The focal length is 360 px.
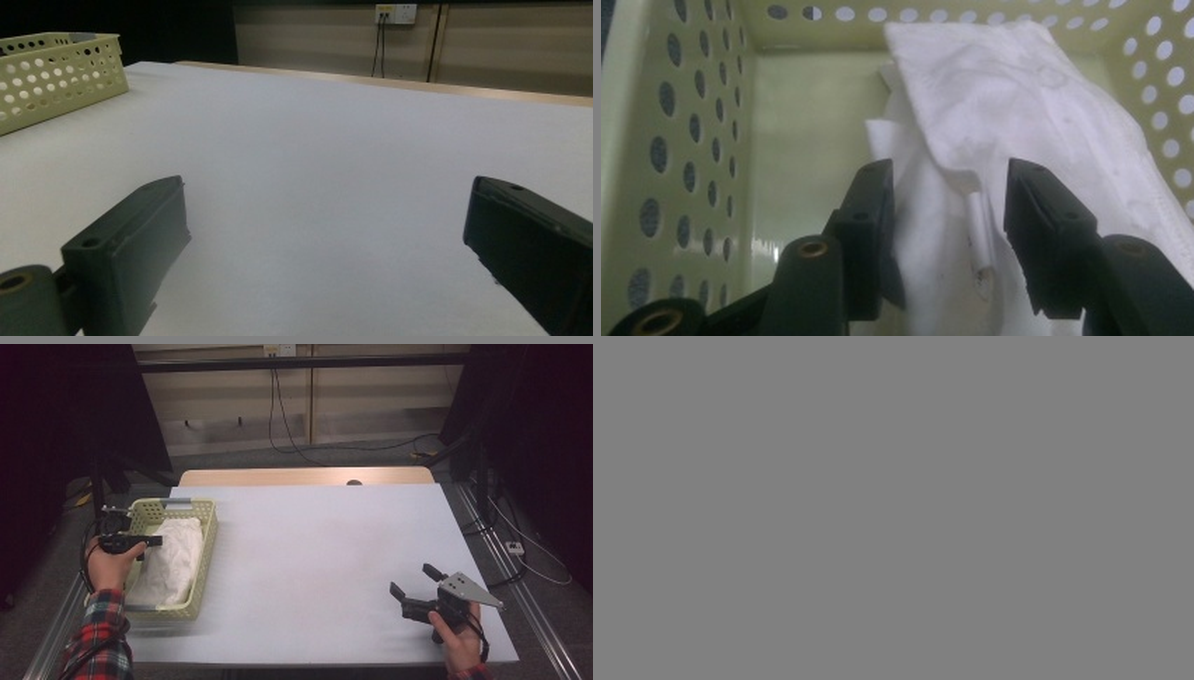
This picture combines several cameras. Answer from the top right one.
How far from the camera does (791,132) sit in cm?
16.9

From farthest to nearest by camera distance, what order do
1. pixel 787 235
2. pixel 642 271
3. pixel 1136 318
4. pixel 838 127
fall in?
pixel 838 127 → pixel 787 235 → pixel 642 271 → pixel 1136 318

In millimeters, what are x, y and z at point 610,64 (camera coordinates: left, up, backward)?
(60, 22, -78)

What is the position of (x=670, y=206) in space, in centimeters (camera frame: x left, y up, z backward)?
(5.6, -0.9, -9.2)

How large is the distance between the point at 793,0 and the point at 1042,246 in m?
0.144

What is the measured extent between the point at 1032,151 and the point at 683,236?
10.4 cm

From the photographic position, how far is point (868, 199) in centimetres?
8.4

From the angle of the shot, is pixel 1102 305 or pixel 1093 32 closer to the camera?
pixel 1102 305

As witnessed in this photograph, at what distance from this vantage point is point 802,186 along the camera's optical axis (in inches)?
6.36

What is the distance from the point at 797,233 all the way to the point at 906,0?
0.375 feet

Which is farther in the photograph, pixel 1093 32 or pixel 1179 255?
pixel 1093 32

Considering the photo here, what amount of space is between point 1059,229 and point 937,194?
3.4cm

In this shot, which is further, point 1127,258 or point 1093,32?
point 1093,32

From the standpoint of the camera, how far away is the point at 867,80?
7.24 inches

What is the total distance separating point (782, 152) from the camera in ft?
0.543

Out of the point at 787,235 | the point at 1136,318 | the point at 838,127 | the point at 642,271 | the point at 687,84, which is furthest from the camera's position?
the point at 838,127

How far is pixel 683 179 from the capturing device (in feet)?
0.326

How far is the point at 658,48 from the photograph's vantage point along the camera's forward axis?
0.090 m

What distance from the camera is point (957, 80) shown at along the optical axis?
122 millimetres

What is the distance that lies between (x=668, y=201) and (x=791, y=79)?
0.101 metres

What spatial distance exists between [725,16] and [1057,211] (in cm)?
13.4

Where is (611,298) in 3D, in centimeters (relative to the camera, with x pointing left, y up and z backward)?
(5.3, -2.4, -7.0)

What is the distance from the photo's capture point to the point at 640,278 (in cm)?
7.9
